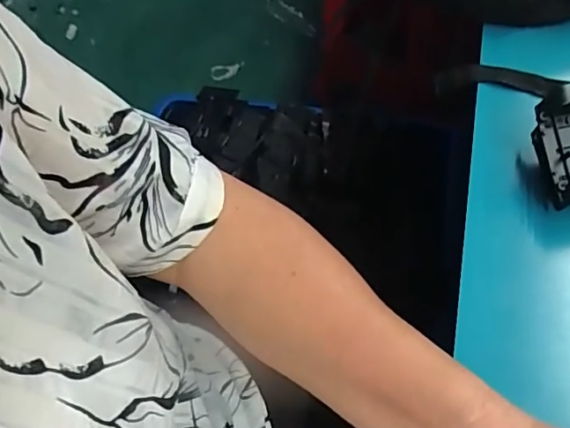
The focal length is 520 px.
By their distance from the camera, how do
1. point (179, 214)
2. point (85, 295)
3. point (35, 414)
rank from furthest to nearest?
point (179, 214)
point (85, 295)
point (35, 414)

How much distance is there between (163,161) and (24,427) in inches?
5.37

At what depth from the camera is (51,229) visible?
0.226 metres

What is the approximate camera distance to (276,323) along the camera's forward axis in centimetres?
27.9

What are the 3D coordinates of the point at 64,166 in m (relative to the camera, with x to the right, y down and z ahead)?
(-0.094, -0.019, 0.248)

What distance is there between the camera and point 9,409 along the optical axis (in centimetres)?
19.3

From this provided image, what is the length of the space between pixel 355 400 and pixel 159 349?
0.352ft

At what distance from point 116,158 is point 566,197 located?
288 mm

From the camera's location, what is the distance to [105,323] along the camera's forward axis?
250mm

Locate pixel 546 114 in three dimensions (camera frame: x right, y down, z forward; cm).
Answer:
(18.6, -7.1, 35.0)

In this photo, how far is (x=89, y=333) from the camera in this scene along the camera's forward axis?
0.244 metres

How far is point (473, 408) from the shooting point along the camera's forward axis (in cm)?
22.5

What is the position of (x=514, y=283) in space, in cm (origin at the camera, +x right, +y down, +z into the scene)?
(16.0, 4.8, 33.6)

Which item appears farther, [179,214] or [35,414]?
[179,214]

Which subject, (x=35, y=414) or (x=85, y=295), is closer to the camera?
(x=35, y=414)

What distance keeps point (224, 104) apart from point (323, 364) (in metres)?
0.761

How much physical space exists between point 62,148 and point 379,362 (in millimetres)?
174

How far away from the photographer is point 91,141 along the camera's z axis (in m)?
0.256

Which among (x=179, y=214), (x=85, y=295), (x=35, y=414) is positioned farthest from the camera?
(x=179, y=214)

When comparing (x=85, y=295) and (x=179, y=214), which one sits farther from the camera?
(x=179, y=214)

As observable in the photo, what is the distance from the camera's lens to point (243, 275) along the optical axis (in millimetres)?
300

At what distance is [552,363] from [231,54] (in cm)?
161.4

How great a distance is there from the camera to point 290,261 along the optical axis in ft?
0.960
